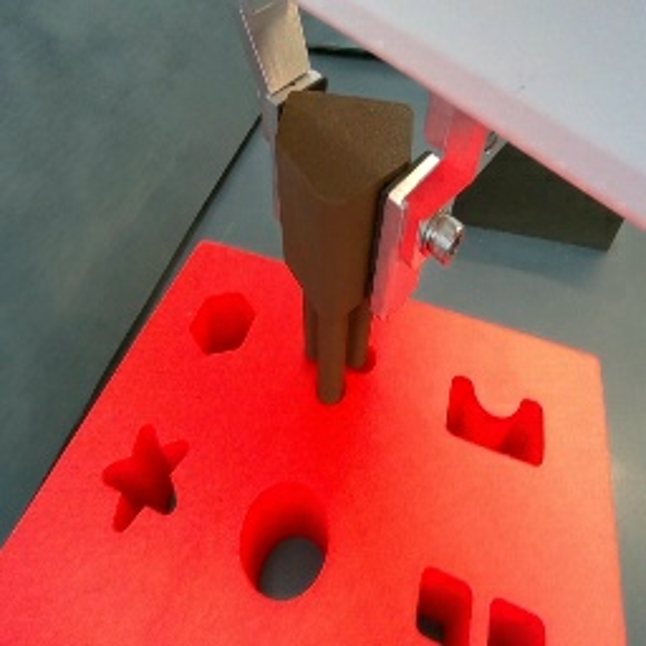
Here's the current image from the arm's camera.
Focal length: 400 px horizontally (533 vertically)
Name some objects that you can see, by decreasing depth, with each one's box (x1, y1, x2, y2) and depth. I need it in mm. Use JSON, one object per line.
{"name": "dark grey block", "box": [454, 144, 623, 250], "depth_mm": 297}
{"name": "red shape sorting board", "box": [0, 245, 626, 646], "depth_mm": 163}

